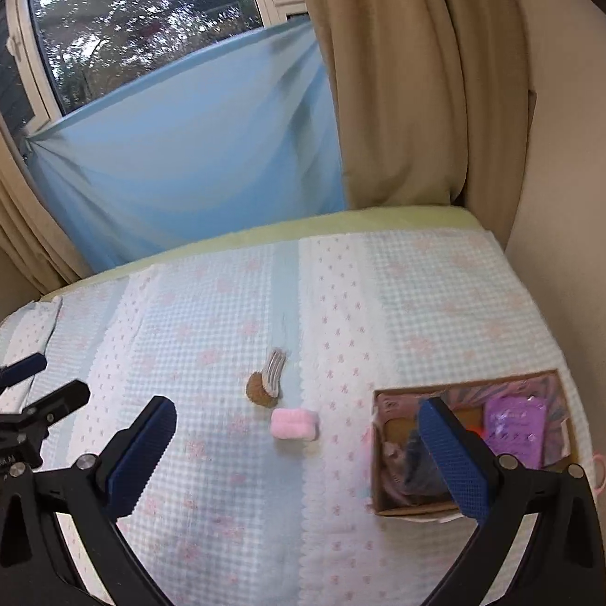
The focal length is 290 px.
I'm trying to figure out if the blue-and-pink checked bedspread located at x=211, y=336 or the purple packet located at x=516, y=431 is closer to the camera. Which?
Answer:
purple packet
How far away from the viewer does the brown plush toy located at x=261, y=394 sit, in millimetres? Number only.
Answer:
489
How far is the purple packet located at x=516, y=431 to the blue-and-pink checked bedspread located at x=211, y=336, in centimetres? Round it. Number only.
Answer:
62
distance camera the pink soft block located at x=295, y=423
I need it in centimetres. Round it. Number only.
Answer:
44
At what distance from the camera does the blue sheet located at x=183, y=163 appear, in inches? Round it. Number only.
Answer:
33
